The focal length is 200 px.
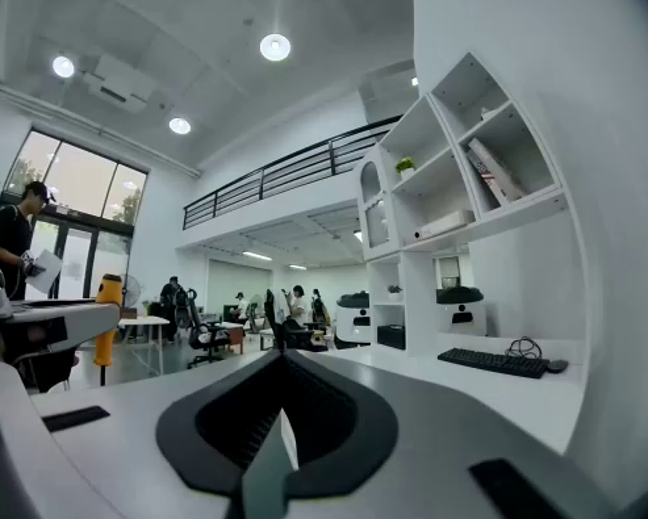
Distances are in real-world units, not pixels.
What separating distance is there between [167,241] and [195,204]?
4.119 feet

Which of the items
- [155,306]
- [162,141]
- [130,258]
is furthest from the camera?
[162,141]

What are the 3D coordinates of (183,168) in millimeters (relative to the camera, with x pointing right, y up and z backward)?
(-3860, 2586, -4341)

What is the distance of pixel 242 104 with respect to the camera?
12.178ft

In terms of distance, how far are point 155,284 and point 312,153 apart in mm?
4736

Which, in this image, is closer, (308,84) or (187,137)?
(308,84)

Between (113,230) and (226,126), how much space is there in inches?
151.77

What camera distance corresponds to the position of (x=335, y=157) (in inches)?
122.12

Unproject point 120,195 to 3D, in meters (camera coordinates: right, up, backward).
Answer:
(-4.855, 1.577, -3.100)

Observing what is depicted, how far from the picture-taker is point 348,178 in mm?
2831

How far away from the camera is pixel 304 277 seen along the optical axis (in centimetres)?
624.1

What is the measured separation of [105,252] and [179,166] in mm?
3039

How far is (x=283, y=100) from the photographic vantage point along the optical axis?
355.1 cm

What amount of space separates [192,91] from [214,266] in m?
4.70

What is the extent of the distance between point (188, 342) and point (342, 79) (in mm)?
5240

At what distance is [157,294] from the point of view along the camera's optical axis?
377.7 cm

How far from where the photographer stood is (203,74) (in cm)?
263.2

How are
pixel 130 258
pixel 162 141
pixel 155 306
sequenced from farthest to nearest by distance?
pixel 162 141
pixel 130 258
pixel 155 306

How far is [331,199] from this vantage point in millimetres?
2918

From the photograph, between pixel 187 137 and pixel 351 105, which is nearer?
pixel 351 105

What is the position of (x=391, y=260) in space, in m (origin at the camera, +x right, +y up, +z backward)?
(0.378, -0.009, -1.115)

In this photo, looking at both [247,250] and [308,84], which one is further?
[247,250]

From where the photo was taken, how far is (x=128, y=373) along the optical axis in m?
1.51
